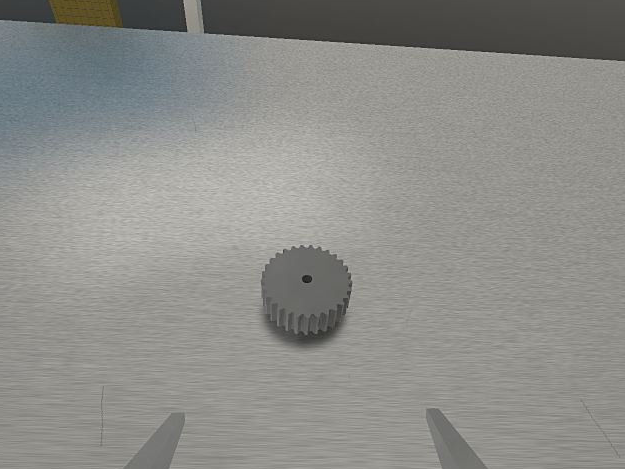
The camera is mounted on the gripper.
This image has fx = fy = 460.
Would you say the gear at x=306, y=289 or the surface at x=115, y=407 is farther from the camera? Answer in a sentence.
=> The gear at x=306, y=289 is further away.
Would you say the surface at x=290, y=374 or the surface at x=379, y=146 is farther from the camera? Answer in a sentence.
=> The surface at x=379, y=146 is further away.
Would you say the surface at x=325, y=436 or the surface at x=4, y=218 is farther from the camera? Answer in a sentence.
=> The surface at x=4, y=218 is further away.
